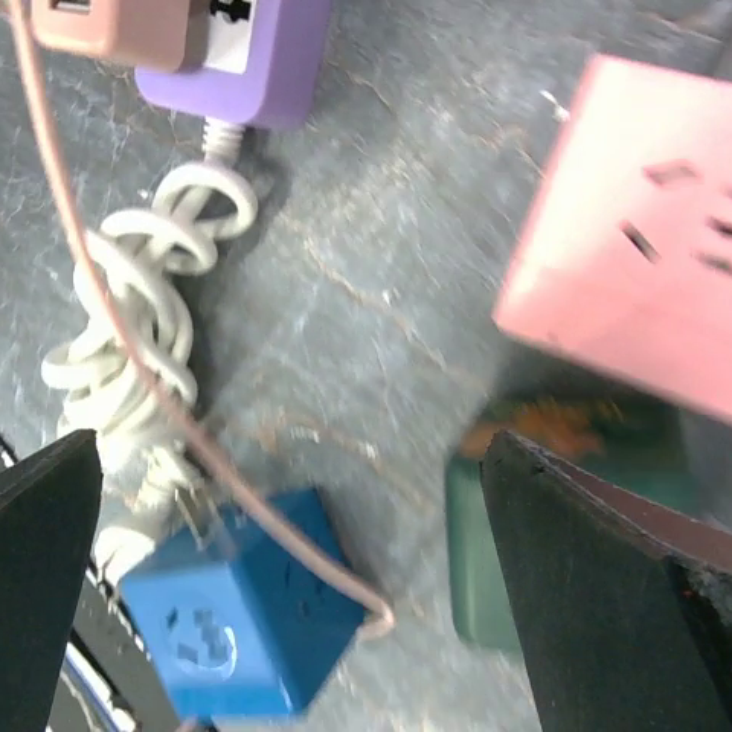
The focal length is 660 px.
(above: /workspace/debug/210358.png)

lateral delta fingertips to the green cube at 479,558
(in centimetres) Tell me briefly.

Just about 4.8 cm to the right.

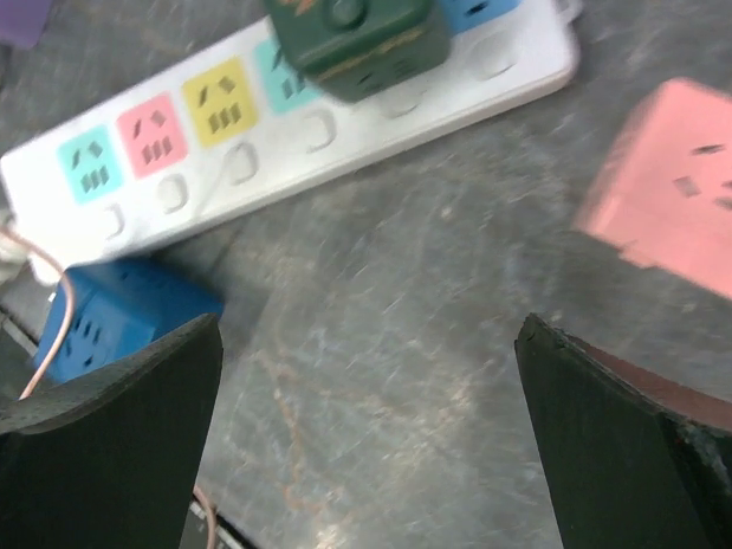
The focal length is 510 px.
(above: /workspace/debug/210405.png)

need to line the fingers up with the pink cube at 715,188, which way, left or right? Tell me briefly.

Hmm, right.

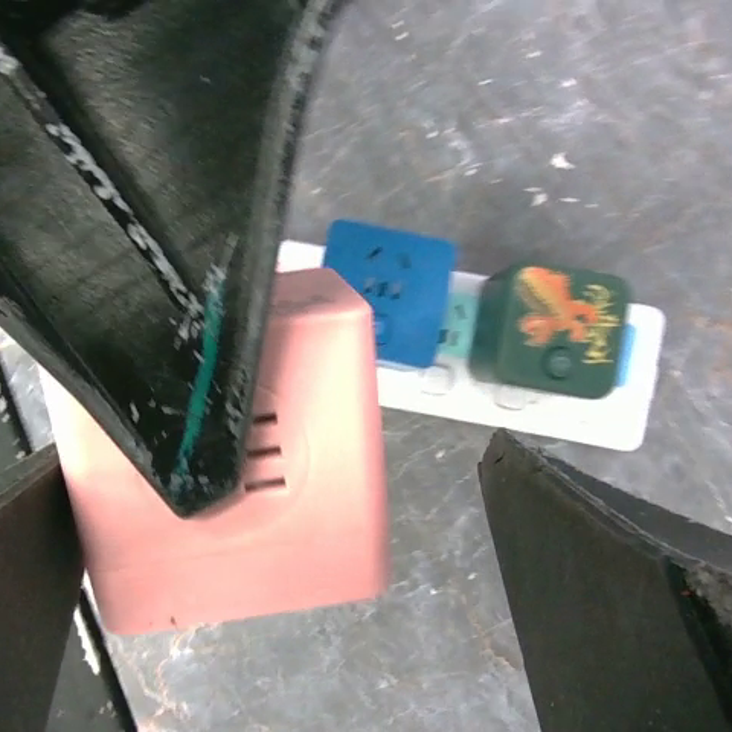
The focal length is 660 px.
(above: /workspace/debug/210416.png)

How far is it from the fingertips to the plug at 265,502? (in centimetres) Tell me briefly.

2.8 cm.

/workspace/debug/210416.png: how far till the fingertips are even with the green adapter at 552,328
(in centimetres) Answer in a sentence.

That'd be 11.7 cm.

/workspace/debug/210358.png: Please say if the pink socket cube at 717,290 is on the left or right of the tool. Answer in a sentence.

The answer is right.

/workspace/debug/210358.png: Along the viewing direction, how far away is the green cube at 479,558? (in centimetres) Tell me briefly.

Approximately 16.9 cm.

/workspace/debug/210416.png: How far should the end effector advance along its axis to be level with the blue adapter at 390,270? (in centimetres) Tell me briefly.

Roughly 13.9 cm ahead of the tips.

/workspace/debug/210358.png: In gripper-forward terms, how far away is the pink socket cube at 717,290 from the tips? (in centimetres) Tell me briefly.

The pink socket cube at 717,290: 1.1 cm.

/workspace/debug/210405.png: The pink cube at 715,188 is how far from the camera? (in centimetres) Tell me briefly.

17.1 cm or so.

